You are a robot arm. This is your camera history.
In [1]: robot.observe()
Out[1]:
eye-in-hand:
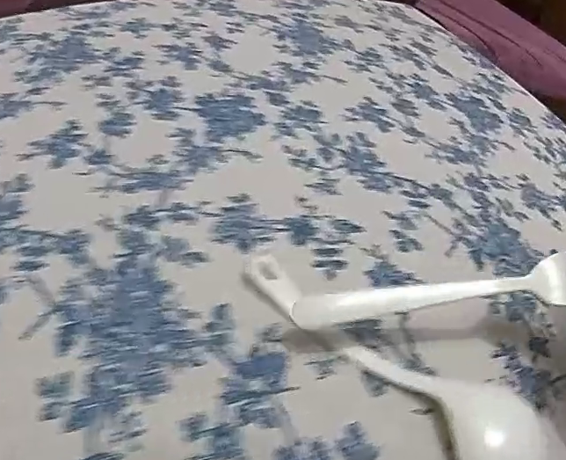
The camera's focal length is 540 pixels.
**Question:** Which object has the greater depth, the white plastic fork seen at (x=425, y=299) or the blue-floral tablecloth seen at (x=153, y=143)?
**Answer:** the blue-floral tablecloth

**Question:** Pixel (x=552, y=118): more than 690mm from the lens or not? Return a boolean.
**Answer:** false

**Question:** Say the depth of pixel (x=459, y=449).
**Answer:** 199mm

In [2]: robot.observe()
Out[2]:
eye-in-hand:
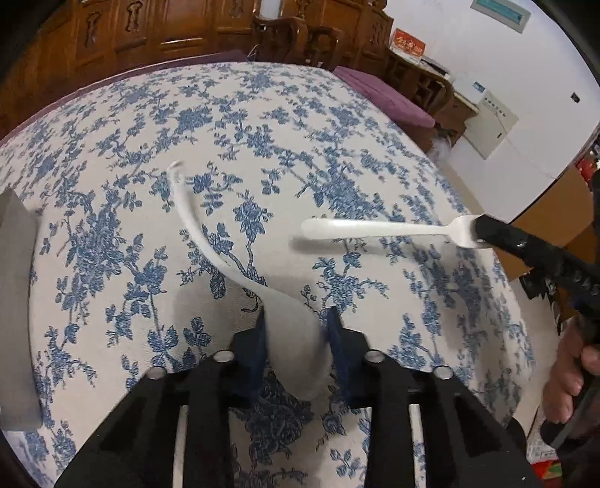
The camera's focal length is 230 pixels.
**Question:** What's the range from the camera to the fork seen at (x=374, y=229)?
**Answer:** 138mm

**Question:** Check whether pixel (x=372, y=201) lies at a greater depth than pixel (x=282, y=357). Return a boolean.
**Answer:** true

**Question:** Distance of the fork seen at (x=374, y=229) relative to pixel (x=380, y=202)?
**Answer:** 107mm

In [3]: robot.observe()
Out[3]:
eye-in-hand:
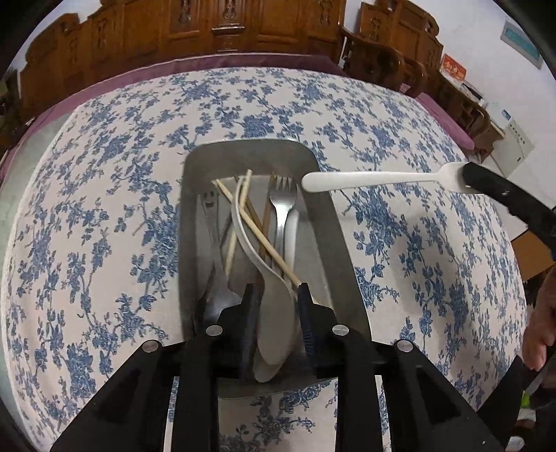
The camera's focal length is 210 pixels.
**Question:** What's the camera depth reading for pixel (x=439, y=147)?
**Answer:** 375mm

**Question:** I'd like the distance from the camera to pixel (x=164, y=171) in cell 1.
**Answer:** 321mm

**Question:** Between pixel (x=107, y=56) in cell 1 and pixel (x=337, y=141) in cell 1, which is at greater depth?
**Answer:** pixel (x=107, y=56) in cell 1

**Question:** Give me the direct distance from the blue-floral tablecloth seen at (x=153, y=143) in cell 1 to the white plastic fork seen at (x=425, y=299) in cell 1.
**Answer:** 208mm

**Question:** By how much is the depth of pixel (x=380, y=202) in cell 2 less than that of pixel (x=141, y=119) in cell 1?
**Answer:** 135mm

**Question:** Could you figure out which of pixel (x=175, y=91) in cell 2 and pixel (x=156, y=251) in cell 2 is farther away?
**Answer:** pixel (x=175, y=91) in cell 2

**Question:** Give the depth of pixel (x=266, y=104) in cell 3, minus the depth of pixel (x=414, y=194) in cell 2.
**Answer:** 59mm

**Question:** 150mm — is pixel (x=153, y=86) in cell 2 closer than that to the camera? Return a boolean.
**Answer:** false

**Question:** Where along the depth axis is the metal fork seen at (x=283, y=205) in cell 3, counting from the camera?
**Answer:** 209mm

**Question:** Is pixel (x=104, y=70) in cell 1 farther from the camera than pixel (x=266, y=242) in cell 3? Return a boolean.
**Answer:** true

